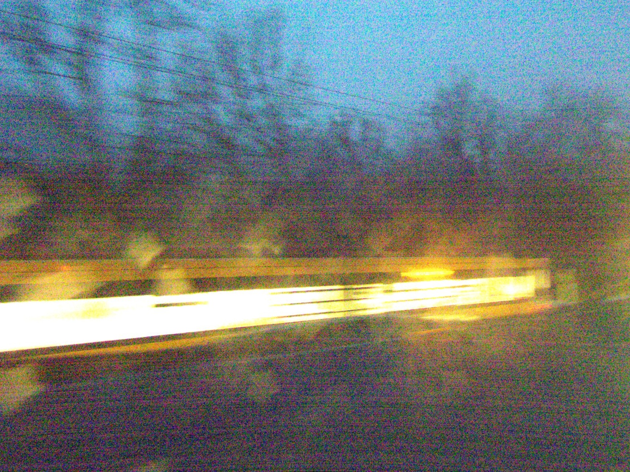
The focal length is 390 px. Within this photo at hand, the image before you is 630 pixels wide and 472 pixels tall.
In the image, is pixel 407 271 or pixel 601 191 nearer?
pixel 407 271

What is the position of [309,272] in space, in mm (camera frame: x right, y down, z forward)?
(-181, 1147, 12591)

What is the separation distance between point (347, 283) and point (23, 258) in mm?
8966

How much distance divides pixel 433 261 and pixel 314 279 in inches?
217

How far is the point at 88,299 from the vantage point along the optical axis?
960 centimetres

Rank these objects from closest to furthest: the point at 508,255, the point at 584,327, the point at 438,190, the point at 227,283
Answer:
the point at 584,327 < the point at 227,283 < the point at 508,255 < the point at 438,190

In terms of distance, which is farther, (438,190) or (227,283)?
(438,190)

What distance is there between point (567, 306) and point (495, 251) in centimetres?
859

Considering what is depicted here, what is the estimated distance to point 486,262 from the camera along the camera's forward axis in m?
17.0

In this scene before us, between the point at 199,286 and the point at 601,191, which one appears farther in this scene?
the point at 601,191

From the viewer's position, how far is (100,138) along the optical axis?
18758 millimetres

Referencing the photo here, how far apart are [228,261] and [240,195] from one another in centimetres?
1838

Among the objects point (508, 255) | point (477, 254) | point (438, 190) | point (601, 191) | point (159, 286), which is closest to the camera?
point (159, 286)

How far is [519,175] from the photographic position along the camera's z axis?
38367 mm

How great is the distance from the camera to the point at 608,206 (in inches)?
883

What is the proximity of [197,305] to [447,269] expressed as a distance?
10.1 meters

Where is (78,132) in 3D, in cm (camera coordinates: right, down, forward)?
(-1161, -487, 1937)

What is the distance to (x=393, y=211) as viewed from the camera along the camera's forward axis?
112ft

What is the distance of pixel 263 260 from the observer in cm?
1185

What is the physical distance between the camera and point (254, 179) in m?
30.8

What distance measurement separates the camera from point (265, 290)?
11.9 metres

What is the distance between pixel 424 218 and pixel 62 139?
2529 centimetres

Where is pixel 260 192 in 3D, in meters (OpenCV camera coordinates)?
(-4.66, -3.62, 33.39)
